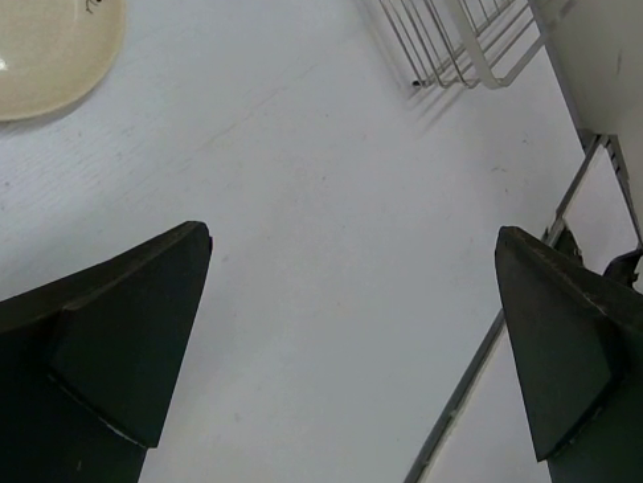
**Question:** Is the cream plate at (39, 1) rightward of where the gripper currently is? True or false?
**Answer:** False.

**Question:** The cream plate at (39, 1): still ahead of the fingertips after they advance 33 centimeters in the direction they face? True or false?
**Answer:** False.

